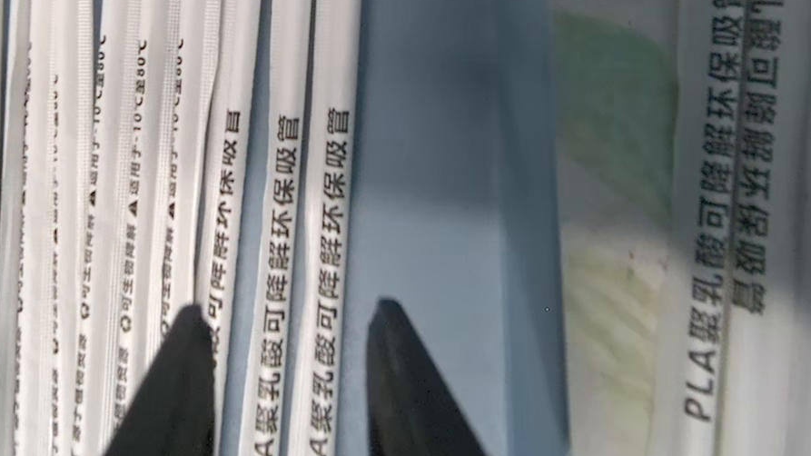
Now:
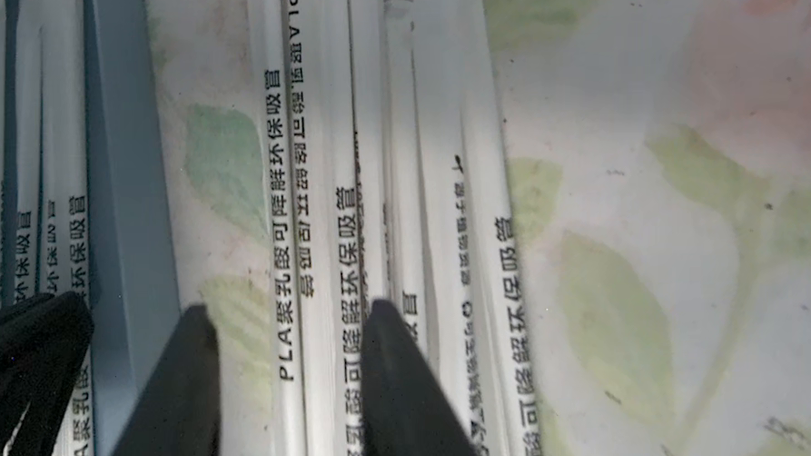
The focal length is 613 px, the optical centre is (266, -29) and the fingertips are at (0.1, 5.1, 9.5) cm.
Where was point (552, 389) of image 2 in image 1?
out of view
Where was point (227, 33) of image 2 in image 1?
out of view
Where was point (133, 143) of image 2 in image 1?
[504, 52]
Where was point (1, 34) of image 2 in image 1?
out of view
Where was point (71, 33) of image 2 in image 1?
out of view
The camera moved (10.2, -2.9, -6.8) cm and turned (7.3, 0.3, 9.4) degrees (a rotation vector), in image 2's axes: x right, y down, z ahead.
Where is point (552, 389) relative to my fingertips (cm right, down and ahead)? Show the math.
In image 1: out of view, so can't triangulate
Depth by eye: about 17.4 cm
Right of the camera: about 8.1 cm
Down from the camera: about 11.1 cm
From the fingertips = (right, down, depth) - fingertips = (8.1, 11.1, 17.4) - (0.1, 5.1, 9.5) = (8.0, 6.0, 7.9) cm
Between the fingers? no
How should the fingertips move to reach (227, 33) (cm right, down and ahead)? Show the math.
In image 1: out of view, so can't triangulate
Depth by eye: about 22.1 cm
Right of the camera = (x - centre x) * depth / focal length = (227 - 266) * 22.1 / 613 = -1.4 cm
Down from the camera = (y - centre y) * depth / focal length = (33 - (-29)) * 22.1 / 613 = 2.2 cm
From the fingertips = (right, down, depth) - fingertips = (-1.4, 2.2, 22.1) - (0.1, 5.1, 9.5) = (-1.5, -2.9, 12.6) cm
Between the fingers? no
